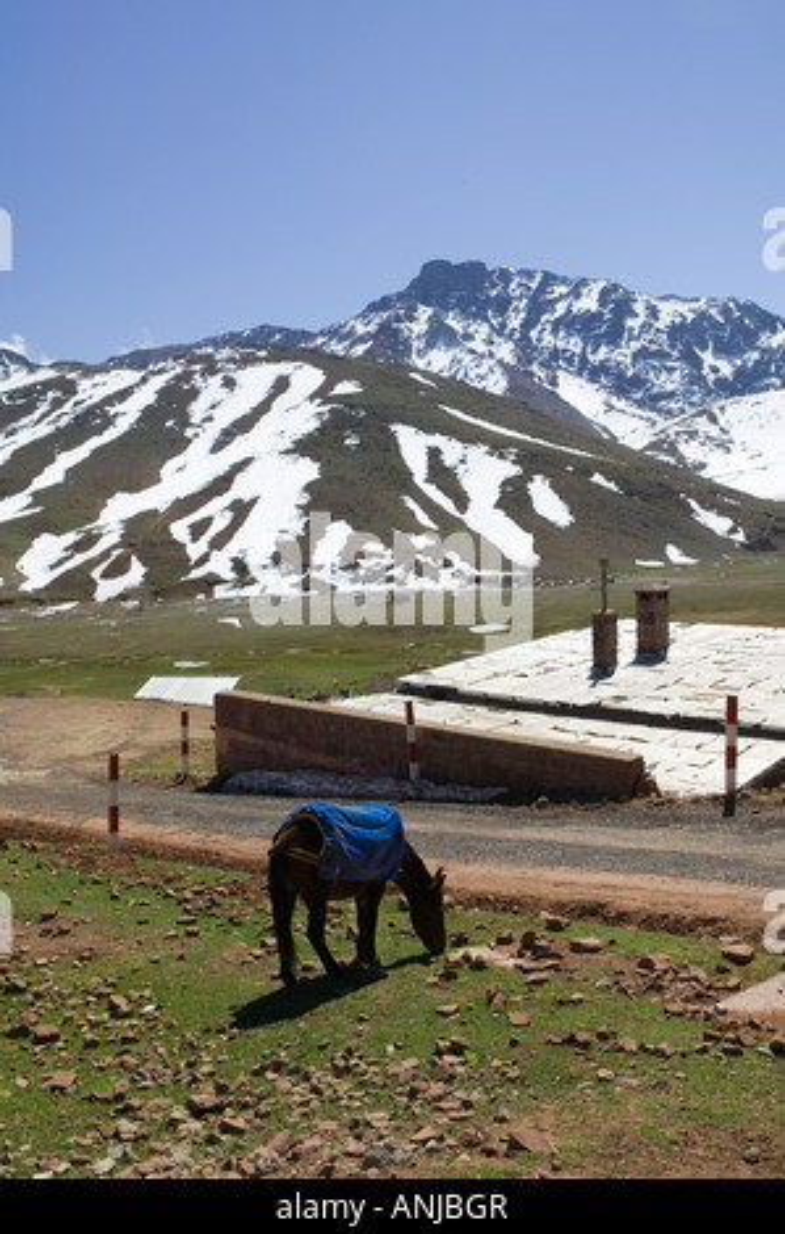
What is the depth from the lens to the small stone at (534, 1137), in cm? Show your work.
Edges: (506, 1136), (553, 1143)
True size across the line of sight: about 26.3 cm
Apparent size = sqrt((553 - 506)^2 + (1143 - 1136)^2) = 48 px
Focal length: about 1050 px
Depth = focal length * true size / apparent size = 1050 * 26.3 / 48 = 575.3 cm
